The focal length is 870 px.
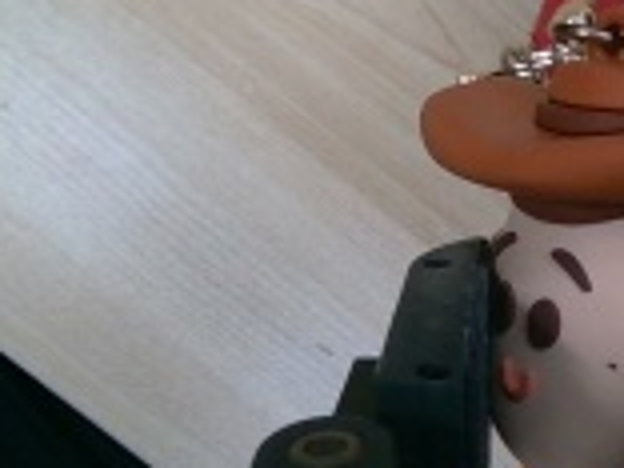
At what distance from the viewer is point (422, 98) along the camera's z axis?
0.22 m

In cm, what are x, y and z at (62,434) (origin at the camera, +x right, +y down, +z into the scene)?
(-8.0, 6.7, 30.9)

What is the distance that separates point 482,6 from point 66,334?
0.451ft

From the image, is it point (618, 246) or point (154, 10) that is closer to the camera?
point (618, 246)

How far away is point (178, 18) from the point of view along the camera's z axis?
0.24 metres

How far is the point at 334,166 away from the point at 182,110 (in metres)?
0.04

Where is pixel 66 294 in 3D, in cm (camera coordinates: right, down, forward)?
(-6.1, 1.6, 24.6)

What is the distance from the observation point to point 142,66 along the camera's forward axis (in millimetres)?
241

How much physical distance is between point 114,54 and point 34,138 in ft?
0.10

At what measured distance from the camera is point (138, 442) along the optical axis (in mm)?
243

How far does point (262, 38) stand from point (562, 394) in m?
0.16

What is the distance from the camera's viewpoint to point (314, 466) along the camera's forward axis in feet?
0.24

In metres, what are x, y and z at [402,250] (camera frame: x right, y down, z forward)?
(0.024, 0.004, 0.226)

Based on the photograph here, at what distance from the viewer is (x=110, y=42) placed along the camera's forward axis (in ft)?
0.80

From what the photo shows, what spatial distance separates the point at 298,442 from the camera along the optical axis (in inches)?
3.01

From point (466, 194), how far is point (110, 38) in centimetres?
9.9

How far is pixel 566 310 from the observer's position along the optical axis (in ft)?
0.30

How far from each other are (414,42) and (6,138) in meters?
0.11

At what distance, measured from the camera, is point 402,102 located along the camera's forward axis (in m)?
0.23
